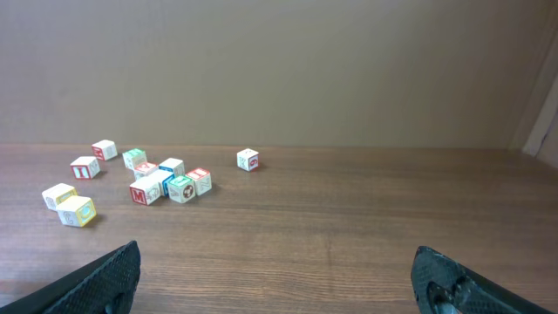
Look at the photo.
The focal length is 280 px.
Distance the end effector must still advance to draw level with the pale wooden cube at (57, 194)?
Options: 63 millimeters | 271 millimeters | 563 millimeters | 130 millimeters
271 millimeters

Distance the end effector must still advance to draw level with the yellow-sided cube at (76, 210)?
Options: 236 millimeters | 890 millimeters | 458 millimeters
236 millimeters

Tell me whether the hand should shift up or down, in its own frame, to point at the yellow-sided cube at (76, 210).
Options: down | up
down

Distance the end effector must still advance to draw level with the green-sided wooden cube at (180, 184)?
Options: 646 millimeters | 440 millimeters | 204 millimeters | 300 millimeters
300 millimeters

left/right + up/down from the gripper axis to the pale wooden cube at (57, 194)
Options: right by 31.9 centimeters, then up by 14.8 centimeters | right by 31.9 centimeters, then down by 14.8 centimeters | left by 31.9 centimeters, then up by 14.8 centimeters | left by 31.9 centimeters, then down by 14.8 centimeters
left by 31.9 centimeters, then down by 14.8 centimeters

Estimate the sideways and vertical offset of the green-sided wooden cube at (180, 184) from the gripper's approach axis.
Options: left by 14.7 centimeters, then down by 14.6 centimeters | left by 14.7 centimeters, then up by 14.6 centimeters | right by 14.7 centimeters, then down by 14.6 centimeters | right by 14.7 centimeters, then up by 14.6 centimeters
left by 14.7 centimeters, then down by 14.6 centimeters

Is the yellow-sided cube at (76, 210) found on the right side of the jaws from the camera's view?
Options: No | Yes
No

